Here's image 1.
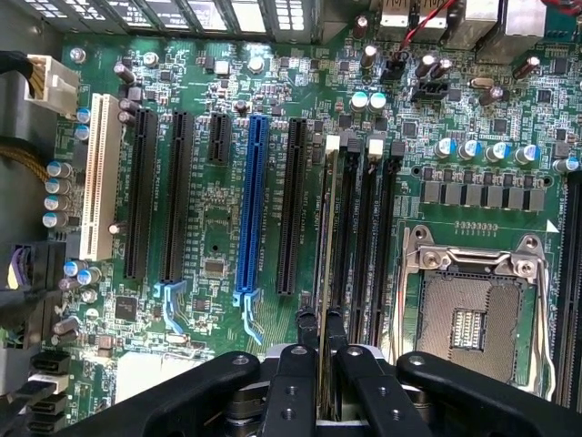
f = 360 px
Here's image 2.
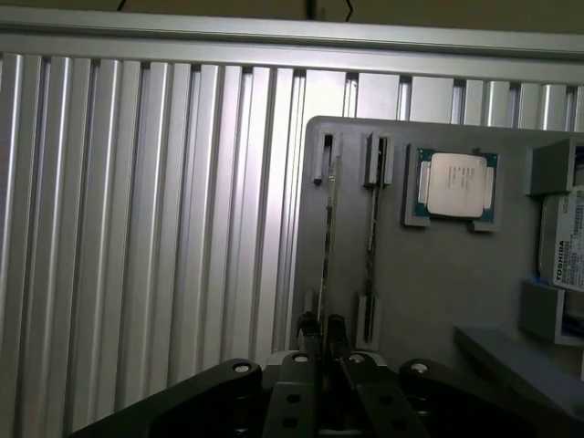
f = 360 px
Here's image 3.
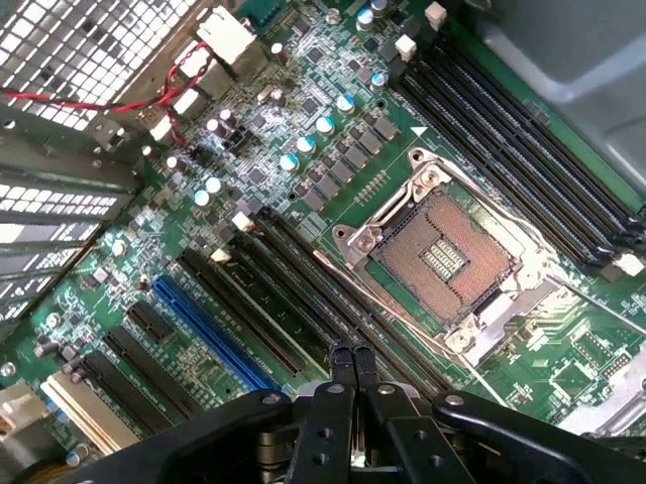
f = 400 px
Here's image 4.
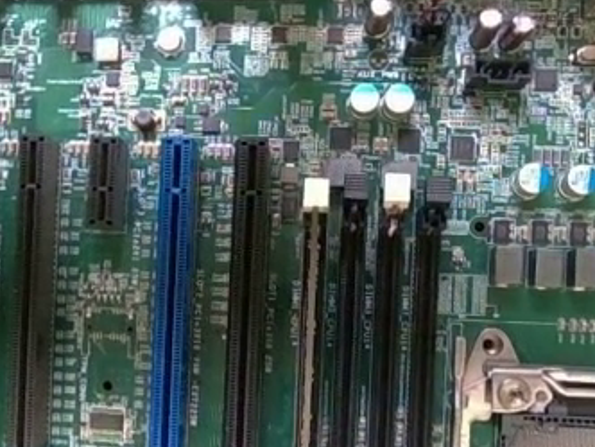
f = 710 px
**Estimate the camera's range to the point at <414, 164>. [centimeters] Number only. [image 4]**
19.9

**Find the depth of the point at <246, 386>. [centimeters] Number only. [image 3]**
21.8

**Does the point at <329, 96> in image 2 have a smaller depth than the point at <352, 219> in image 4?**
No

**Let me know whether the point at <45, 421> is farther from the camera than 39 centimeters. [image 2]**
No

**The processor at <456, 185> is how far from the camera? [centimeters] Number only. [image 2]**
24.1

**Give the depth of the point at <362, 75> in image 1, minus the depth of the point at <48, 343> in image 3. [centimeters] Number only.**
-3.9

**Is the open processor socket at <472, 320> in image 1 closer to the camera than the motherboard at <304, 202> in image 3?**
Yes

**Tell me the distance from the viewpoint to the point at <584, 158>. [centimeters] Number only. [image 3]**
19.8

